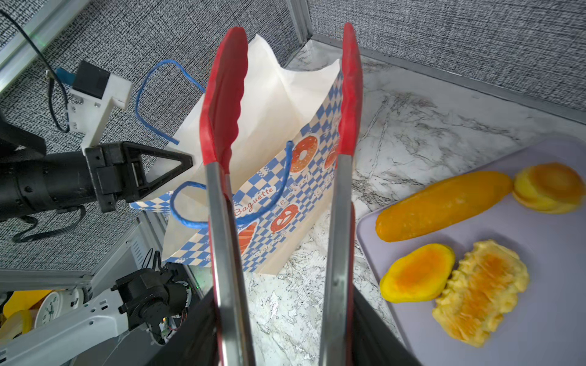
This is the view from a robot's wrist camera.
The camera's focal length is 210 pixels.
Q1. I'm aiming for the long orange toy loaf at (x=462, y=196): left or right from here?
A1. Right

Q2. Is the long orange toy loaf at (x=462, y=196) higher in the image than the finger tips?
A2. Yes

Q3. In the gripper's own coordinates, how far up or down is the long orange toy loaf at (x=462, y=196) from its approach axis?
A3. Down by 8.2 centimeters

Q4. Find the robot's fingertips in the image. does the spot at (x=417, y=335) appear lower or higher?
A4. Lower

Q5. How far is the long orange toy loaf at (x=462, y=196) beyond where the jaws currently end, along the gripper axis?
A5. About 20.7 centimeters

